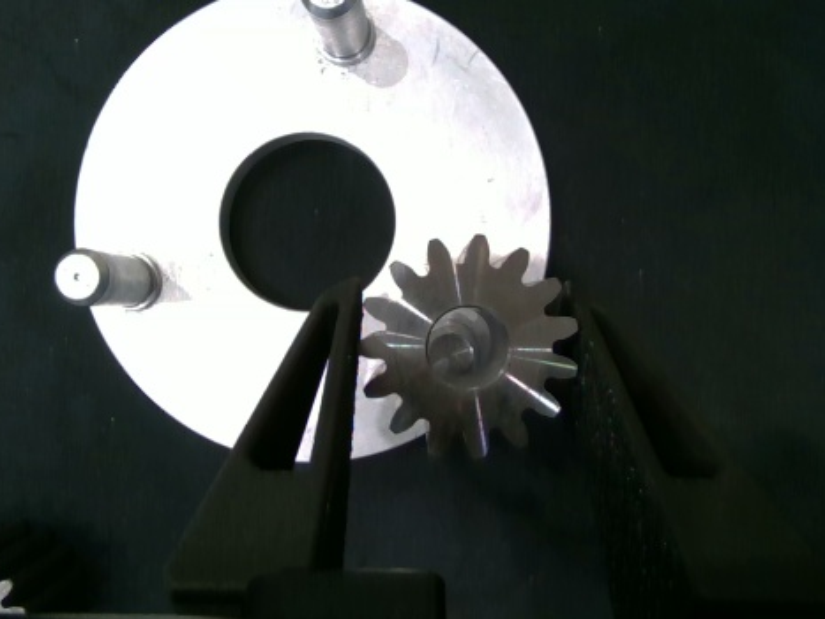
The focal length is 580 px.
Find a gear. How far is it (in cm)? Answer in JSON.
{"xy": [469, 336], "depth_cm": 10.9}
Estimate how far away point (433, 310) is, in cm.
11.2
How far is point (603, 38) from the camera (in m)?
0.17
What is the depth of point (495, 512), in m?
0.17
